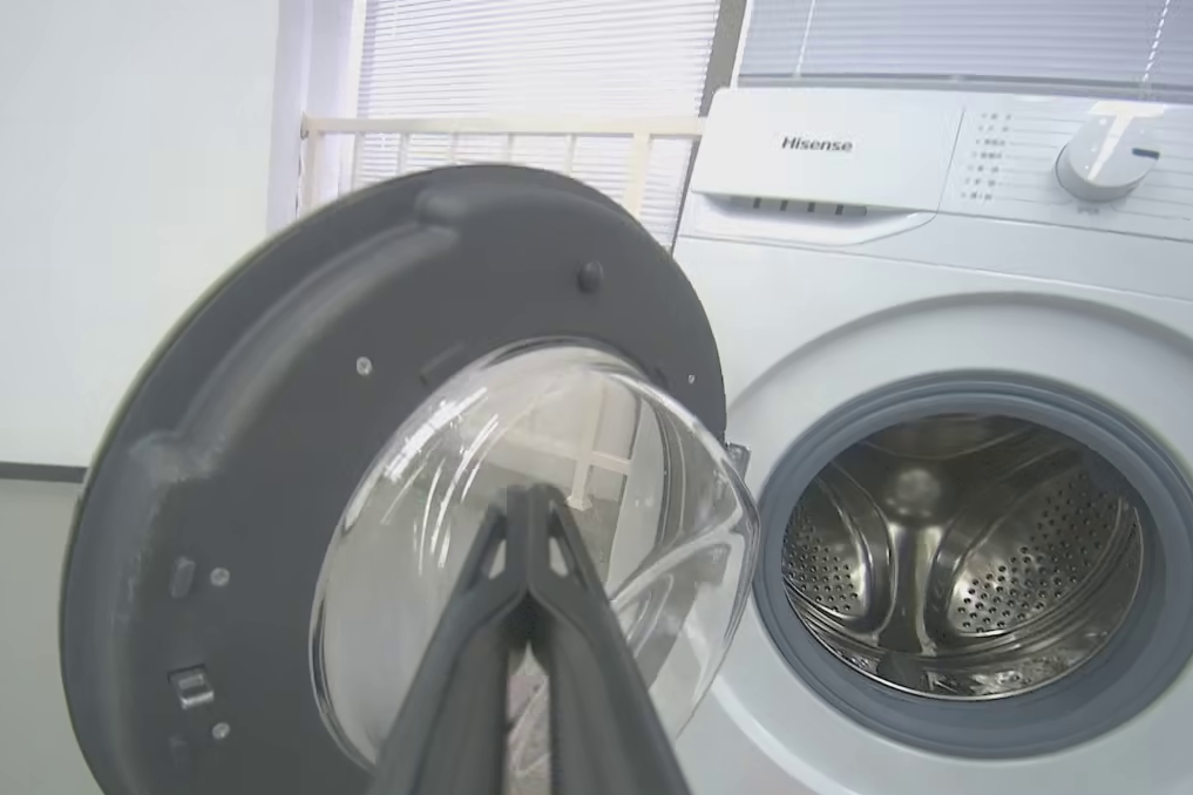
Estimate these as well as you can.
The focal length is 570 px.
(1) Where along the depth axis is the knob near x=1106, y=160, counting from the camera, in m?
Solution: 0.382 meters
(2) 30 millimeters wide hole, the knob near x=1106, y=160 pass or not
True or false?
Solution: false
